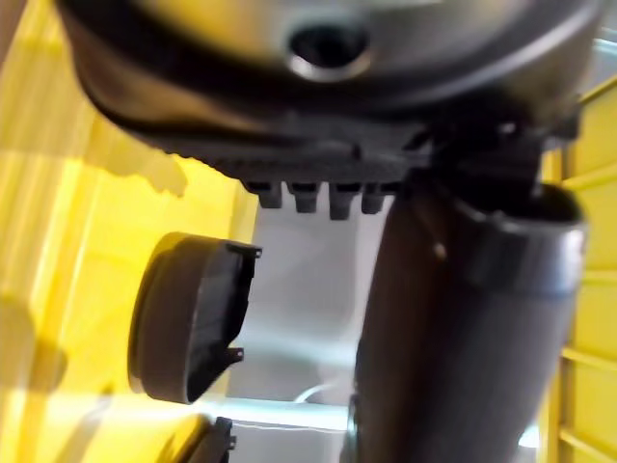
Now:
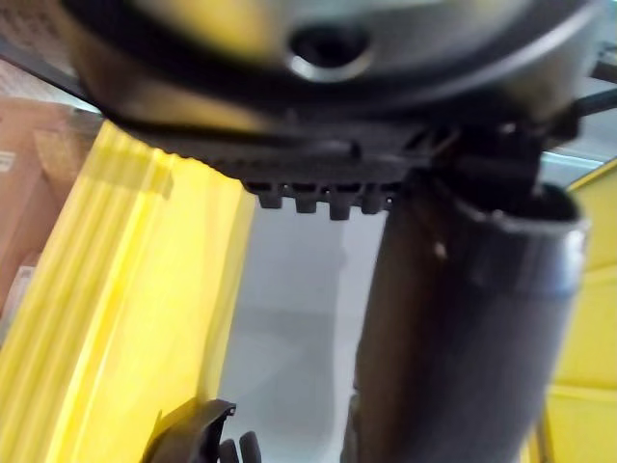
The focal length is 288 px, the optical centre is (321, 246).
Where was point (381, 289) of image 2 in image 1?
on the gripper
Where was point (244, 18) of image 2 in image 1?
moved
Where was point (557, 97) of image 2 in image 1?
on the gripper
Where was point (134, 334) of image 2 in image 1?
hidden
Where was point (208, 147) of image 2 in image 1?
on the gripper
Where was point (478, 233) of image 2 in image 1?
on the gripper
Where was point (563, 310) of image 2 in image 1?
on the gripper
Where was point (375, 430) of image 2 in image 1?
on the gripper
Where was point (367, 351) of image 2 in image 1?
on the gripper
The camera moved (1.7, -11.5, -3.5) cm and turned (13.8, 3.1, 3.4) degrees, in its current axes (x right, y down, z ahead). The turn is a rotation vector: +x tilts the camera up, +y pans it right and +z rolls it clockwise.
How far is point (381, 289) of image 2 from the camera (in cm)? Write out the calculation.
Same point in image 1: it moves with the camera, so can't triangulate
Depth ≈ 6.2 cm
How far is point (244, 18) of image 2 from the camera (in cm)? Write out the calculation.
Same point in image 1: it moved, so can't triangulate
Depth ≈ 4.3 cm
